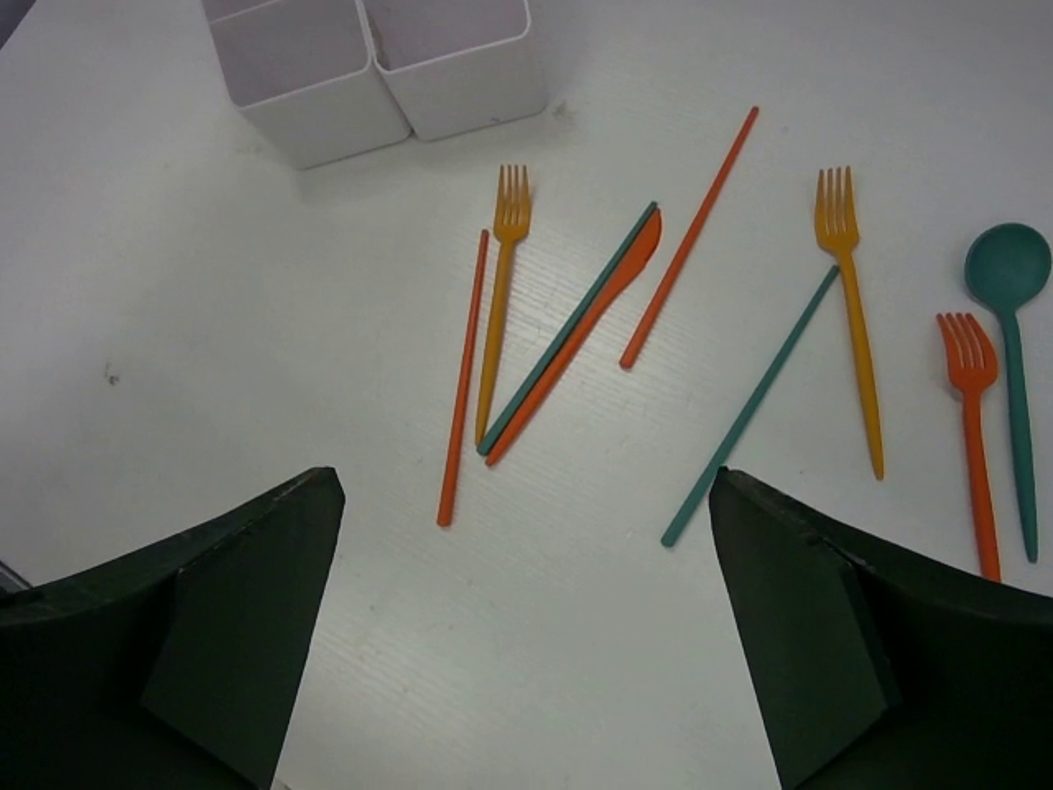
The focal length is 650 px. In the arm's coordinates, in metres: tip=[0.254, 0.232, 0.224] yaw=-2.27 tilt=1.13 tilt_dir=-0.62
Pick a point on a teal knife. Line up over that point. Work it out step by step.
Teal knife: pixel (552, 349)
Spot straight below the gripper: (594, 533)
Gap right in the picture ~ -0.022 m
Gap up in the picture ~ 0.107 m
Picture right, in the arm's axes = (cos(yaw), sin(yaw)) = (cos(-2.27), sin(-2.27)) = (-0.644, -0.765)
Picture up, in the arm's axes = (-sin(yaw), cos(yaw)) = (0.765, -0.644)
Move = gap right * picture right + gap up * picture up = -0.022 * (-0.644, -0.765) + 0.107 * (0.765, -0.644) = (0.096, -0.052) m
Target = tip + move = (0.254, 0.232) + (0.096, -0.052) = (0.350, 0.180) m
Length of the move = sqrt(0.096**2 + (-0.052)**2) = 0.109 m
Lined up to begin with (within 0.02 m)? 0.109 >= 0.02, so no
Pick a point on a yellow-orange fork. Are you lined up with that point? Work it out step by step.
Yellow-orange fork: pixel (499, 313)
Spot straight below the gripper: (594, 533)
Gap right in the picture ~ -0.053 m
Gap up in the picture ~ 0.129 m
Picture right, in the arm's axes = (cos(yaw), sin(yaw)) = (cos(-2.27), sin(-2.27)) = (-0.644, -0.765)
Picture up, in the arm's axes = (-sin(yaw), cos(yaw)) = (0.765, -0.644)
Move = gap right * picture right + gap up * picture up = -0.053 * (-0.644, -0.765) + 0.129 * (0.765, -0.644) = (0.133, -0.043) m
Target = tip + move = (0.254, 0.232) + (0.133, -0.043) = (0.387, 0.189) m
Length of the move = sqrt(0.133**2 + (-0.043)**2) = 0.140 m
Lined up (within 0.02 m)? 0.140 >= 0.02, so no
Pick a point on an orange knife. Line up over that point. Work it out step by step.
Orange knife: pixel (614, 277)
Spot straight below the gripper: (594, 533)
Gap right in the picture ~ 0.017 m
Gap up in the picture ~ 0.150 m
Picture right, in the arm's axes = (cos(yaw), sin(yaw)) = (cos(-2.27), sin(-2.27)) = (-0.644, -0.765)
Picture up, in the arm's axes = (-sin(yaw), cos(yaw)) = (0.765, -0.644)
Move = gap right * picture right + gap up * picture up = 0.017 * (-0.644, -0.765) + 0.150 * (0.765, -0.644) = (0.104, -0.110) m
Target = tip + move = (0.254, 0.232) + (0.104, -0.110) = (0.358, 0.122) m
Length of the move = sqrt(0.104**2 + (-0.110)**2) = 0.151 m
Lined up to begin with (within 0.02 m)? 0.151 >= 0.02, so no
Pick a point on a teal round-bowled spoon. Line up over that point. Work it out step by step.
Teal round-bowled spoon: pixel (1007, 272)
Spot straight below the gripper: (594, 533)
Gap right in the picture ~ 0.227 m
Gap up in the picture ~ 0.133 m
Picture right, in the arm's axes = (cos(yaw), sin(yaw)) = (cos(-2.27), sin(-2.27)) = (-0.644, -0.765)
Picture up, in the arm's axes = (-sin(yaw), cos(yaw)) = (0.765, -0.644)
Move = gap right * picture right + gap up * picture up = 0.227 * (-0.644, -0.765) + 0.133 * (0.765, -0.644) = (-0.044, -0.259) m
Target = tip + move = (0.254, 0.232) + (-0.044, -0.259) = (0.210, -0.027) m
Length of the move = sqrt((-0.044)**2 + (-0.259)**2) = 0.263 m
Lined up to begin with (within 0.02 m)? 0.263 >= 0.02, so no
